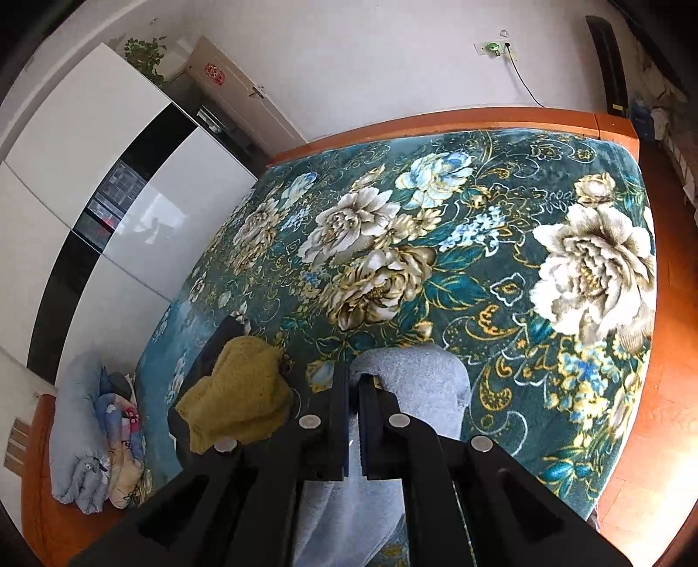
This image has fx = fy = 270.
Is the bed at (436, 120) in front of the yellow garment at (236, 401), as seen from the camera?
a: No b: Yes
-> a
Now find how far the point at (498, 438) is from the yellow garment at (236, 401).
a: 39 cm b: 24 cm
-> a
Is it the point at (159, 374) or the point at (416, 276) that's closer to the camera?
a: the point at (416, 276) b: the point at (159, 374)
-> a
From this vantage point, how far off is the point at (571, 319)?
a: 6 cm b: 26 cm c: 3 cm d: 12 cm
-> b
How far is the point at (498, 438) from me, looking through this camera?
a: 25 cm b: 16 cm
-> a
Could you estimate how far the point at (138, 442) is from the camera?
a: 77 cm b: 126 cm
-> a
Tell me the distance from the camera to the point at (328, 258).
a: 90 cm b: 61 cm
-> b
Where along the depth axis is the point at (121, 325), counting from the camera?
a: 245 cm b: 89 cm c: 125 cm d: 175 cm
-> c
